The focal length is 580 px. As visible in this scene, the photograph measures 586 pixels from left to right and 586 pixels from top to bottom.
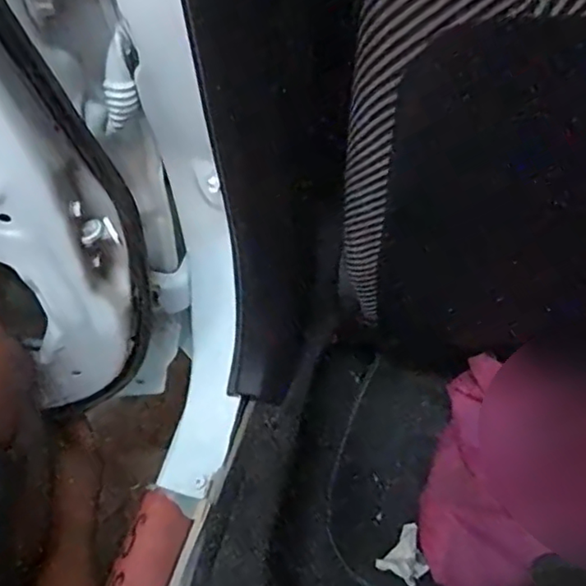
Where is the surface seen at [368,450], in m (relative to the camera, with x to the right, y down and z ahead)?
(0.090, 0.188, 0.695)

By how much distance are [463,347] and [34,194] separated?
52.3 centimetres

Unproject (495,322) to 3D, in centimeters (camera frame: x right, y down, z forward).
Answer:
(24.2, 3.6, 70.0)

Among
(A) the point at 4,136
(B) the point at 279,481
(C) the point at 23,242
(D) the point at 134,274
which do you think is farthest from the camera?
(B) the point at 279,481

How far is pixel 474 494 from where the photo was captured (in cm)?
59.9

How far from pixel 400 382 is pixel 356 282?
0.687 feet

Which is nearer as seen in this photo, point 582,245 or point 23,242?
point 23,242

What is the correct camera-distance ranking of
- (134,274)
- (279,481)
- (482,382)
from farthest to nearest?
(482,382) → (279,481) → (134,274)

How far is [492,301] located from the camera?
70.6 centimetres

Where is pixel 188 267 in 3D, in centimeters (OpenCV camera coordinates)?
(-10.2, -2.5, 56.7)

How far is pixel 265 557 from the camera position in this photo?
0.481 metres

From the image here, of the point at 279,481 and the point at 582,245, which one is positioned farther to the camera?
the point at 582,245

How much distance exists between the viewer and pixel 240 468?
20.82 inches

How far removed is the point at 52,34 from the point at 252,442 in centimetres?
37.3

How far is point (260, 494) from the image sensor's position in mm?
520

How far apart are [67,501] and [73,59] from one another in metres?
0.375

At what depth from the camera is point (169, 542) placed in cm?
49.8

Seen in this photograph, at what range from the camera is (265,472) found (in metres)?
0.533

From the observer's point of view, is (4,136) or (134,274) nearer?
(4,136)

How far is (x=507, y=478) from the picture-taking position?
588mm

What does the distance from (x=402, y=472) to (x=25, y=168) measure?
50.5cm

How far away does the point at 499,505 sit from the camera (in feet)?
1.881

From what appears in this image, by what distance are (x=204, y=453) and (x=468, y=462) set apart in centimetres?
28.3
